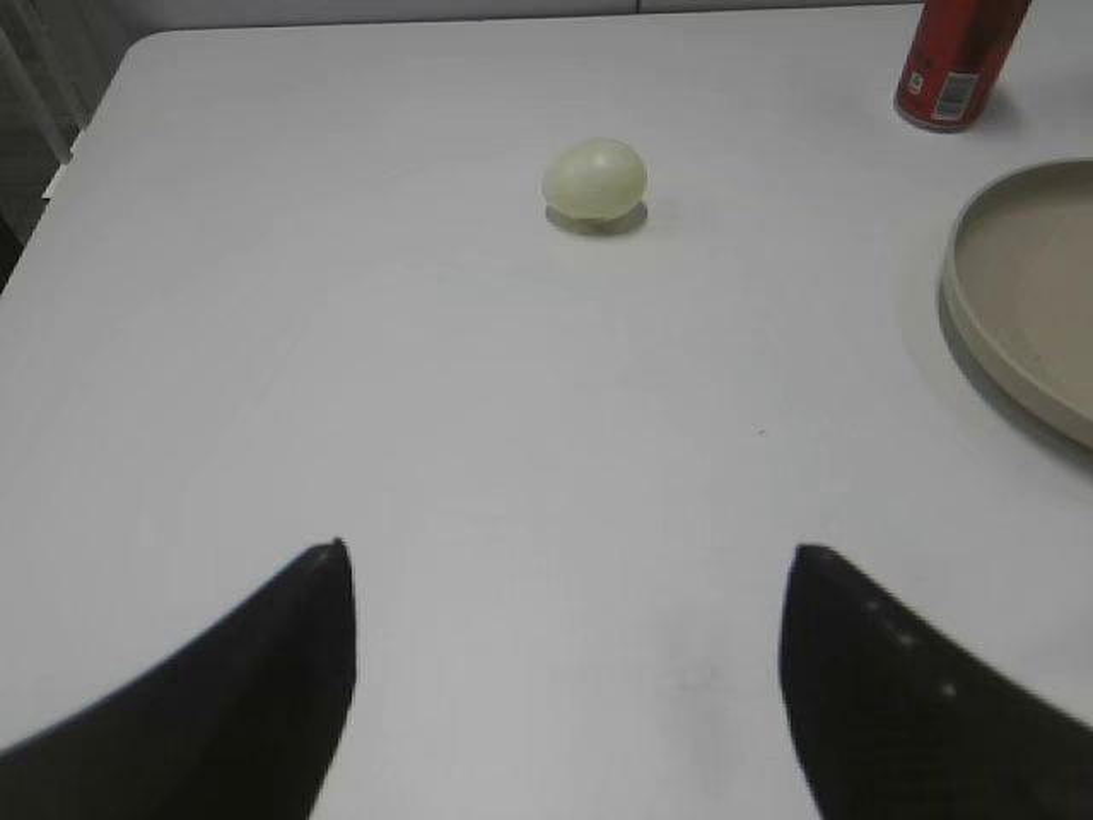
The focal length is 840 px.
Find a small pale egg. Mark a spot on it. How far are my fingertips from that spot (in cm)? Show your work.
Where the fingertips would meet: pixel (562, 603), depth ≈ 12.0 cm
Small pale egg: pixel (596, 180), depth ≈ 45.5 cm
Forward = object depth - fingertip depth = 45.5 - 12.0 = 33.5 cm
Right of the fingertips ≈ 2.5 cm
Down from the fingertips ≈ -14.1 cm
Distance = √(forward² + right² + down²) = √(33.5² + 2.5² + (-14.1)²) = 36.4 cm
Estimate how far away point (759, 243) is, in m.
0.47
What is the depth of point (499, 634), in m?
0.33
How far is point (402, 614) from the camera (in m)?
0.34
